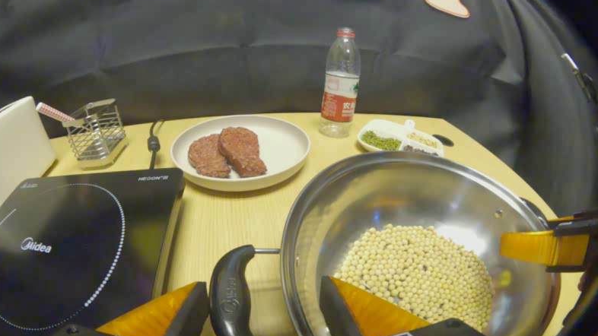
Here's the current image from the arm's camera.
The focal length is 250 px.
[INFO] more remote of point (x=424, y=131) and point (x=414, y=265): Point (x=424, y=131).
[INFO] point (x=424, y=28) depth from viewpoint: 465 millimeters.
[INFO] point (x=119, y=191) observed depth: 198 millimeters.
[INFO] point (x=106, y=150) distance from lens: 320 millimeters.
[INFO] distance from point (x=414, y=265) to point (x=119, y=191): 311 millimeters.
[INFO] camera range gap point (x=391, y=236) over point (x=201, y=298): 122 millimeters.
